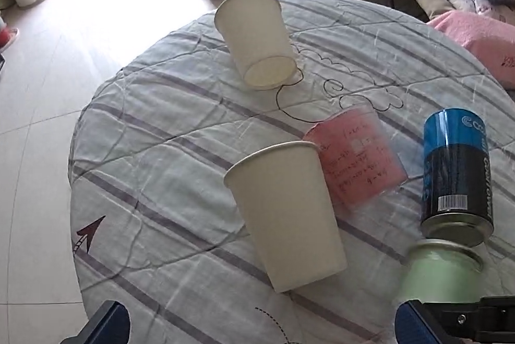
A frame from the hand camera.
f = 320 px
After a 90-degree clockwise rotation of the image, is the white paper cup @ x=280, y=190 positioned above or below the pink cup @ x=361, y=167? Above
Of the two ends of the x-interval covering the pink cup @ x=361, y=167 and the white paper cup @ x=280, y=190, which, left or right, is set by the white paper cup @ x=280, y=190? Left
